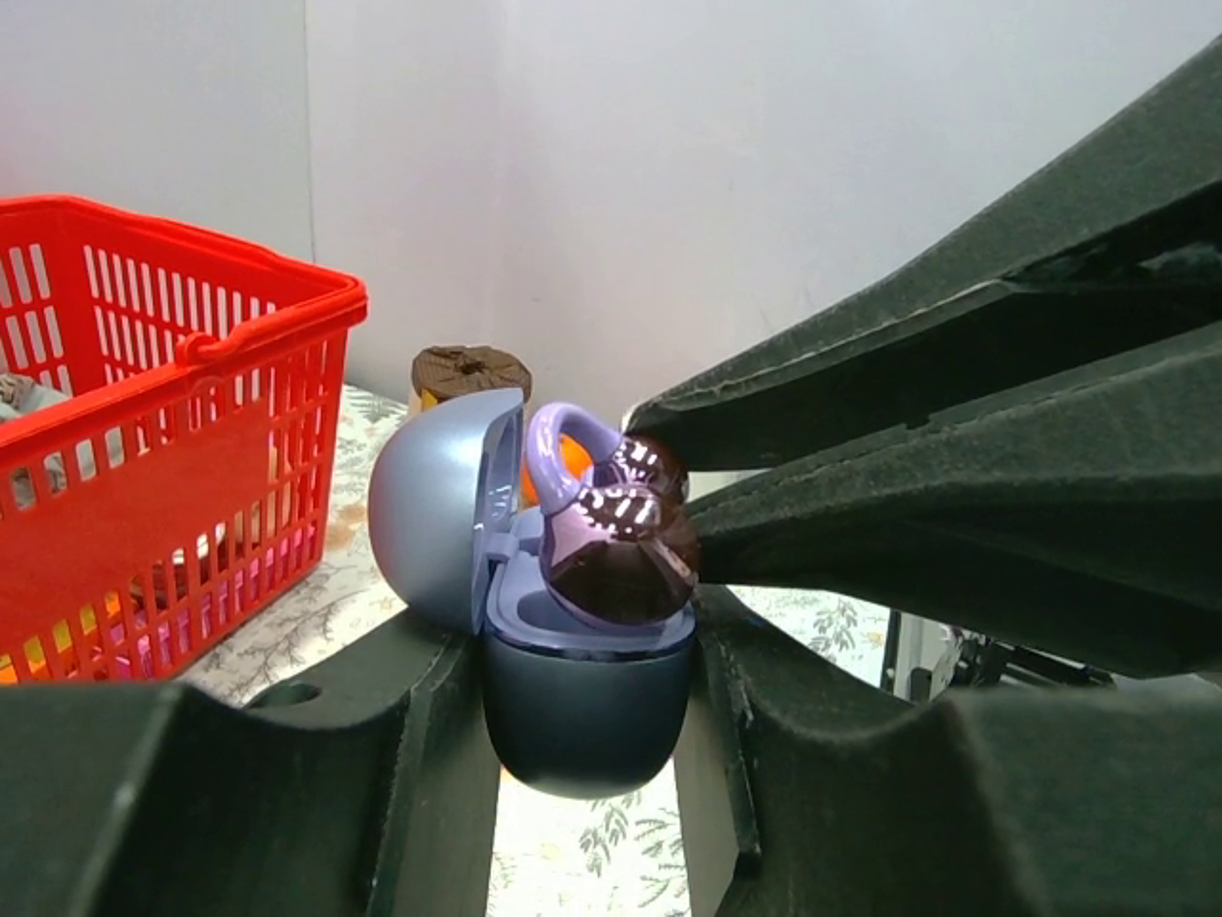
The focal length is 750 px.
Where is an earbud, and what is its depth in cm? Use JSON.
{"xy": [621, 553], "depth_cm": 8.6}
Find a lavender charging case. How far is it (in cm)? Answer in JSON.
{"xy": [583, 702], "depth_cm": 8.7}
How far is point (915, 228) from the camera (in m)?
0.636
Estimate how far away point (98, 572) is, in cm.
40.1
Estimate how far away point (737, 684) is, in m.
0.081
